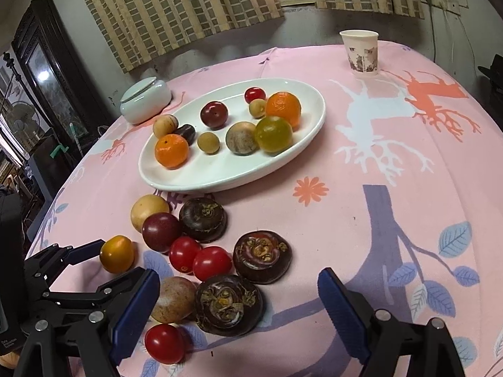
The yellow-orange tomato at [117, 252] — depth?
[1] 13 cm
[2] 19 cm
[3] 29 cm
2

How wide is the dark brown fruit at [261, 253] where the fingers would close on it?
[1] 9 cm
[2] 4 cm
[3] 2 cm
2

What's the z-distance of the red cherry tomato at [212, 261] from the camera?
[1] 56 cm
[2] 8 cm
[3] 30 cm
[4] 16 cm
4

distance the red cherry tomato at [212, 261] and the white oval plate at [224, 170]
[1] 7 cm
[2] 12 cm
2

